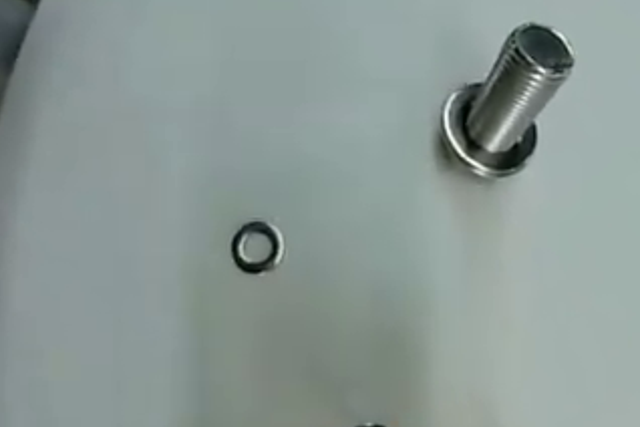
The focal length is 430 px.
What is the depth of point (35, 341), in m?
0.145
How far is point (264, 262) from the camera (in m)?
0.151
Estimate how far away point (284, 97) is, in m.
0.162
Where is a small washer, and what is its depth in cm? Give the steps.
Pixel: (250, 230)
Opposite edges: (257, 220), (257, 272)
Size in the image = 272 - 220 = 52 px
Actual size ≈ 1.9 cm
Depth = focal length × actual size / size in the image = 430 × 1.9 / 52 = 15.7 cm
